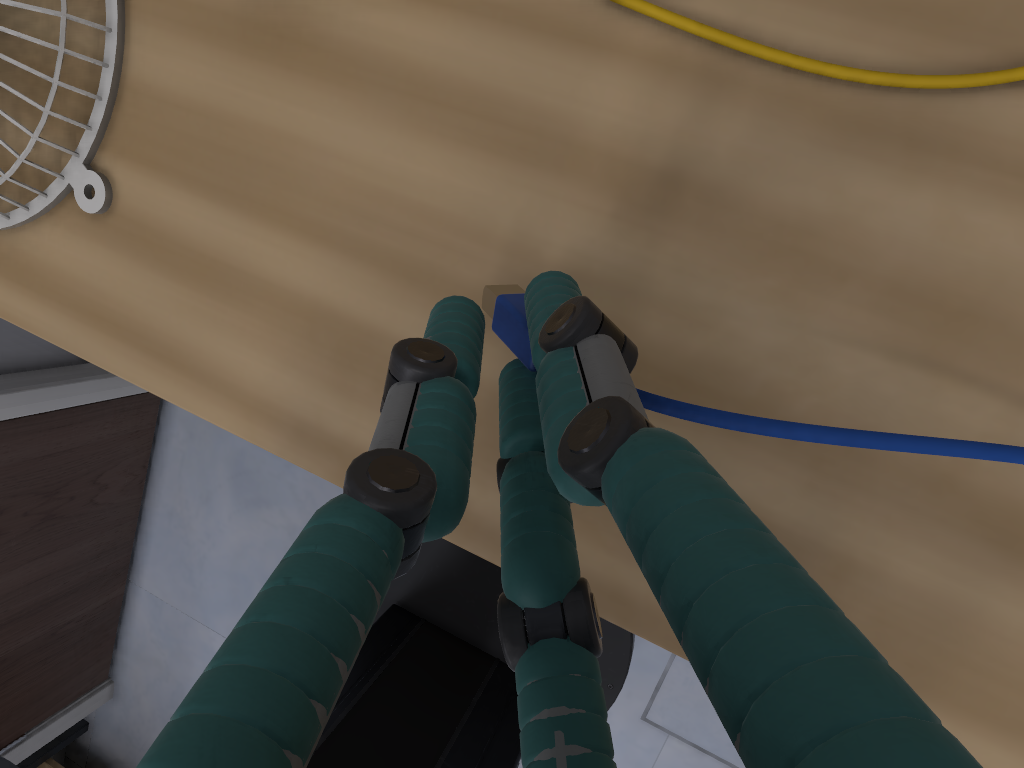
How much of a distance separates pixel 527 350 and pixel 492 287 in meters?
0.034

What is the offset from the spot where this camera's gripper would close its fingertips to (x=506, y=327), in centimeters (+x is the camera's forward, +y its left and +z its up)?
(1.5, 0.2, 0.8)

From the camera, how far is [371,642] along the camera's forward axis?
82.3 cm

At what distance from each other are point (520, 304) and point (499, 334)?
0.012 m

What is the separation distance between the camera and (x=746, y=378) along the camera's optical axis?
0.229 meters

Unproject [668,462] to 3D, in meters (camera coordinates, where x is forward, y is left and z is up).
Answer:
(0.081, -0.021, -0.010)

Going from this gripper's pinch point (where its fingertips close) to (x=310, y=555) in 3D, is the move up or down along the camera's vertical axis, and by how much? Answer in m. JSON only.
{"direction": "down", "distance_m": 0.032}

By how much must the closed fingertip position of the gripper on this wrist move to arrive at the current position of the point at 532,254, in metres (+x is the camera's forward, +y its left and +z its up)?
(0.080, -0.008, 0.043)

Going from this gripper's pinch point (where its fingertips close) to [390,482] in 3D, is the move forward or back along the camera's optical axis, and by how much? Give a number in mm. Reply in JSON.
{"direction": "back", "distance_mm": 70}

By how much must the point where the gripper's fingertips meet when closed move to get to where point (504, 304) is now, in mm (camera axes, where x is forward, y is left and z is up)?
(15, 2, 15)

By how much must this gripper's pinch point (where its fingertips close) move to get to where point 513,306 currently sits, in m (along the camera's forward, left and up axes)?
(0.013, 0.000, 0.014)

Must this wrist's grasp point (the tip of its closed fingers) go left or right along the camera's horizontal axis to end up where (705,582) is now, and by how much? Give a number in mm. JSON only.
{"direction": "right", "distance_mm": 20}

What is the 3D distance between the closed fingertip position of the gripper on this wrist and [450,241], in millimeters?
106

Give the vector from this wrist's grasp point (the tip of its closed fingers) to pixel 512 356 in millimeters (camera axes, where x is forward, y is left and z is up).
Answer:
(89, 0, 3)

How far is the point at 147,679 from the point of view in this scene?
1.471 m

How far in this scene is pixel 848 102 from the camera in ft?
0.674

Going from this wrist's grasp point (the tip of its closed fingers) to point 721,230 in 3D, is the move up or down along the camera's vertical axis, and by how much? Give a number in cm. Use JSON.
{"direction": "up", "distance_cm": 4.7}

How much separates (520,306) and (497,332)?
12 mm

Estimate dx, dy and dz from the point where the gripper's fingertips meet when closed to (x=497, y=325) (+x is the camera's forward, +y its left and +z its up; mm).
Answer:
(20, 4, 9)

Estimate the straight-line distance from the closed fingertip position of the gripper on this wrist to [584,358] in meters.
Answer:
0.050
